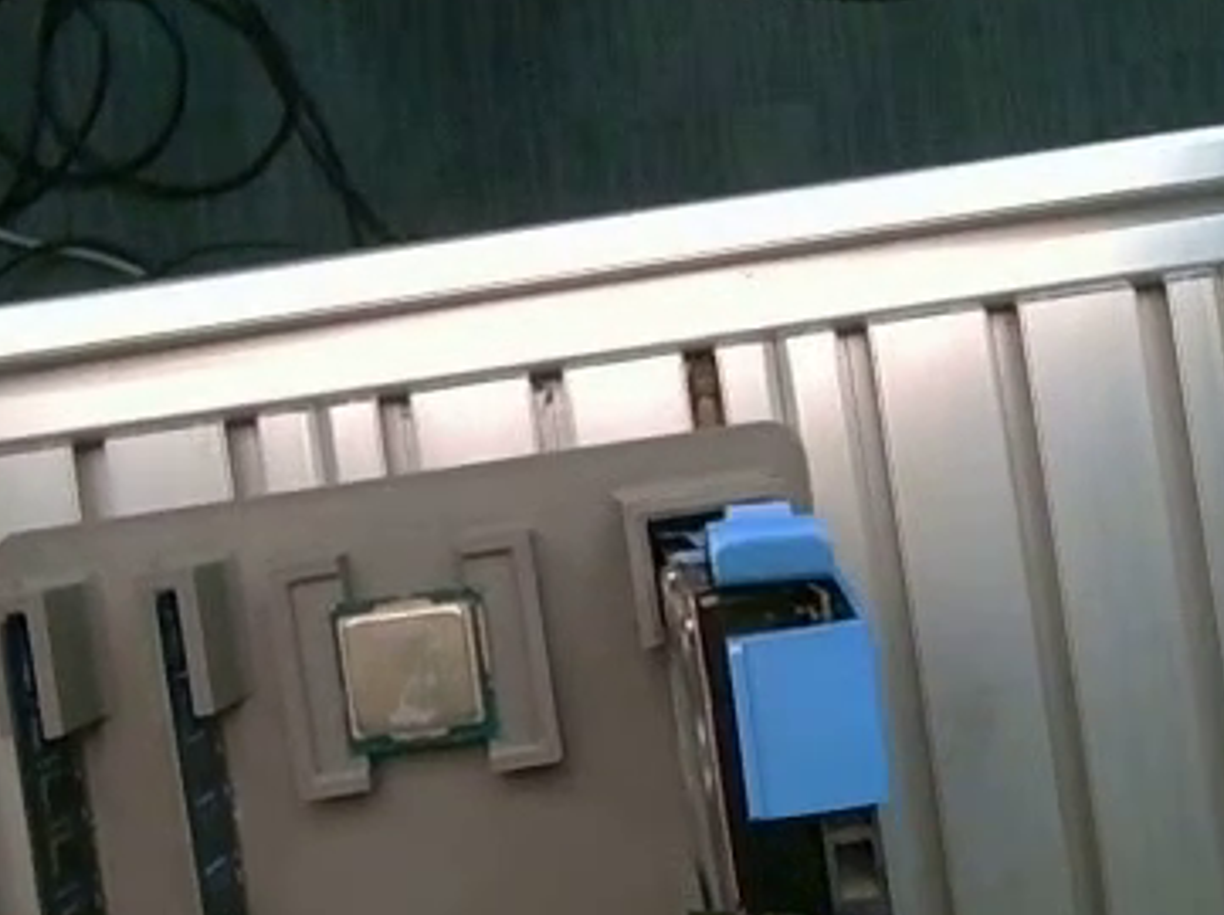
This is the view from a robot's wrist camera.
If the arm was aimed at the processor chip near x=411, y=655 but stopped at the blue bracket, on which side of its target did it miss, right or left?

right

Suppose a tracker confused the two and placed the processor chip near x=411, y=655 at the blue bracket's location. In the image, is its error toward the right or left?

right

